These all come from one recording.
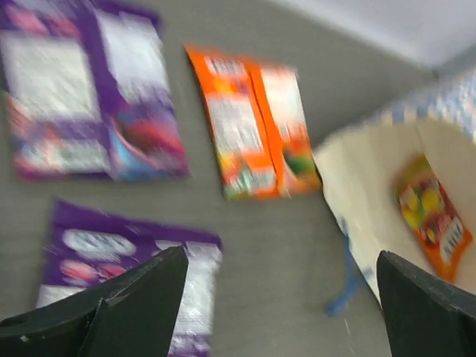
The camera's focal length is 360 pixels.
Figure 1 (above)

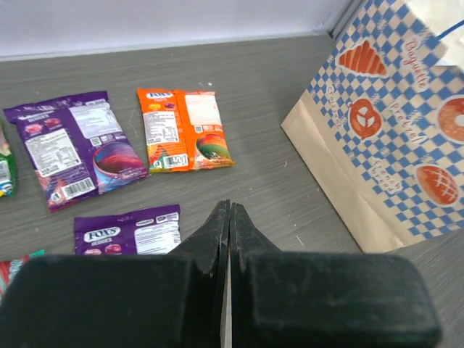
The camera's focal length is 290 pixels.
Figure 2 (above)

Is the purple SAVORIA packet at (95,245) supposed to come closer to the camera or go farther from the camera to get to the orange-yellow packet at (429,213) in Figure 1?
farther
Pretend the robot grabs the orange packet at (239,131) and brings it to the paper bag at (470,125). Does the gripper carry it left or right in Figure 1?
right
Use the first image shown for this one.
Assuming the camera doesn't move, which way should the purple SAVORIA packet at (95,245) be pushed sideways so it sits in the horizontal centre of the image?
right
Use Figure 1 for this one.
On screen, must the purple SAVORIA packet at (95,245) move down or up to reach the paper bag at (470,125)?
up
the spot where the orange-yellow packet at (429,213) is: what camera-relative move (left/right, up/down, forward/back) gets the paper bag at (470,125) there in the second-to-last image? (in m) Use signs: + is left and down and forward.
[0.005, 0.083, 0.088]
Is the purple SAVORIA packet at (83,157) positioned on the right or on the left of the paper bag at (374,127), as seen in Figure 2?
left
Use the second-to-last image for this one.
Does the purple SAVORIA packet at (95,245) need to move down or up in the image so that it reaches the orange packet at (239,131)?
up
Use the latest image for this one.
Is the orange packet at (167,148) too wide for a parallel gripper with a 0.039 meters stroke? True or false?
True.
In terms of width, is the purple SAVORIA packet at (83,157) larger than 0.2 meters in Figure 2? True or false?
False.
